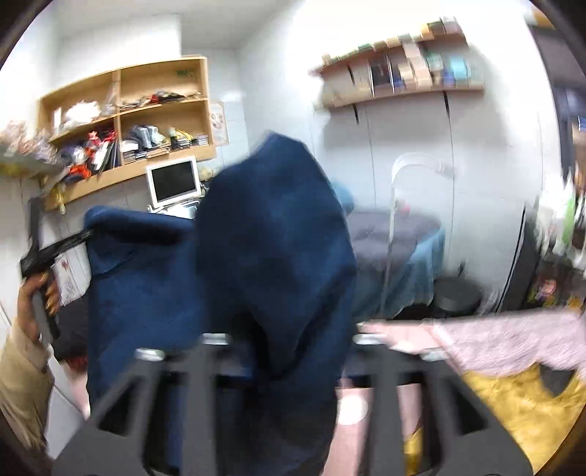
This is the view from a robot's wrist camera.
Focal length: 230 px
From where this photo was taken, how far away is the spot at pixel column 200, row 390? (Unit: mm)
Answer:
~50 mm.
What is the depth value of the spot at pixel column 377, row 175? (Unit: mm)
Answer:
~1496 mm.
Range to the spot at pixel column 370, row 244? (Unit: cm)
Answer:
~93.8 cm.
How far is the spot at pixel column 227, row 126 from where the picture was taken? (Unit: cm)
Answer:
~250.3 cm.
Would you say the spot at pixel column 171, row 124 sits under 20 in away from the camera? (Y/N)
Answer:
N.
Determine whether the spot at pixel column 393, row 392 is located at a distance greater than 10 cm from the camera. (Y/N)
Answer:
N.
